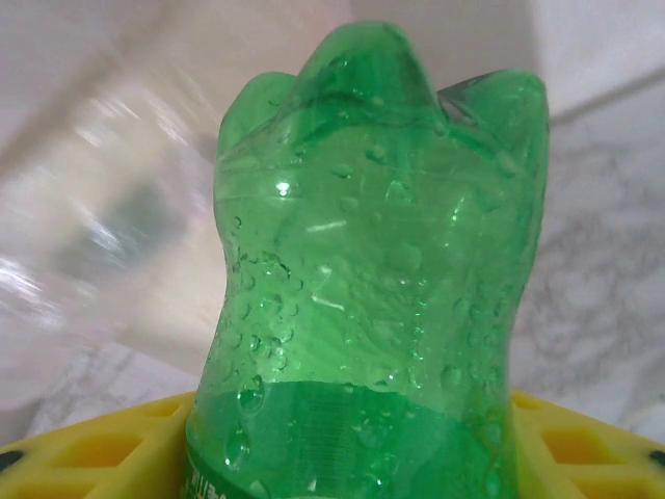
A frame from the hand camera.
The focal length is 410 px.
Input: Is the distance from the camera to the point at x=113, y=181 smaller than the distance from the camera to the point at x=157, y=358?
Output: yes
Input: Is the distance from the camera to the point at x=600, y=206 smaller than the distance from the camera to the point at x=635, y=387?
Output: no
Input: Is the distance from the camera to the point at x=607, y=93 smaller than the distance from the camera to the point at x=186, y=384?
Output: yes
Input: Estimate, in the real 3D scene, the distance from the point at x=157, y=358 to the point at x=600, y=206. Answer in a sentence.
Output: The point at x=157, y=358 and the point at x=600, y=206 are 21.8 in apart.
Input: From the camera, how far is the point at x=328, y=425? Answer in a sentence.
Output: The image puts the point at x=328, y=425 at a depth of 2.4 in.
